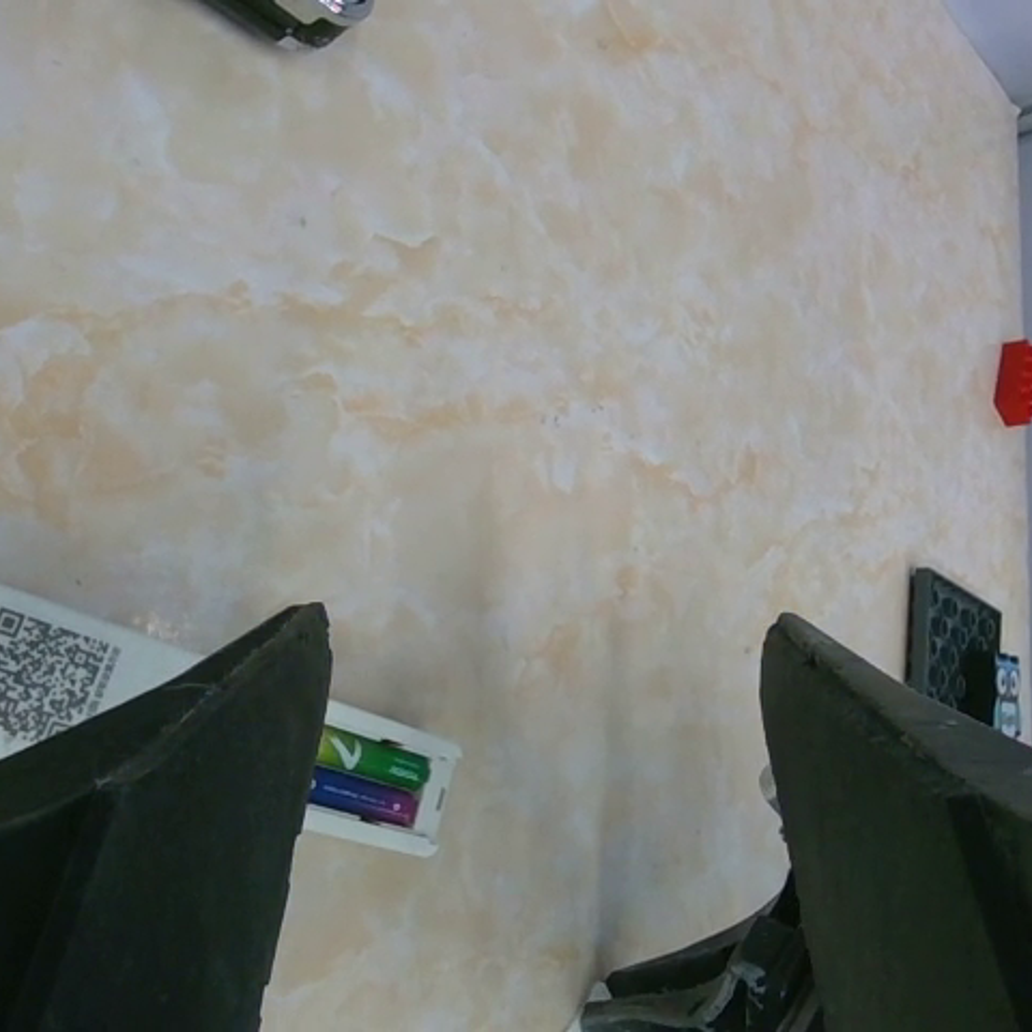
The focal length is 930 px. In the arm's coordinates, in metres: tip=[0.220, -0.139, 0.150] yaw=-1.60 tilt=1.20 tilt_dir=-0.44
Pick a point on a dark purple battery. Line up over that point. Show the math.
Dark purple battery: pixel (342, 794)
Spot straight below the gripper: (160, 643)
Error right in the image ≈ 0.046 m
Error up in the image ≈ -0.042 m
Image right, in the arm's axes = (cos(yaw), sin(yaw)) = (cos(-1.60), sin(-1.60)) = (-0.029, -1.000)
Image up, in the arm's axes = (-sin(yaw), cos(yaw)) = (1.000, -0.029)
Move = error right · image right + error up · image up = 0.046 · (-0.029, -1.000) + (-0.042) · (1.000, -0.029) = (-0.043, -0.045) m
New position = tip + move = (0.220, -0.139) + (-0.043, -0.045) = (0.177, -0.184) m
Length of the move = √((-0.043)² + (-0.045)²) = 0.062 m
Lined up already (within 0.02 m)? 0.062 ≥ 0.02, so no
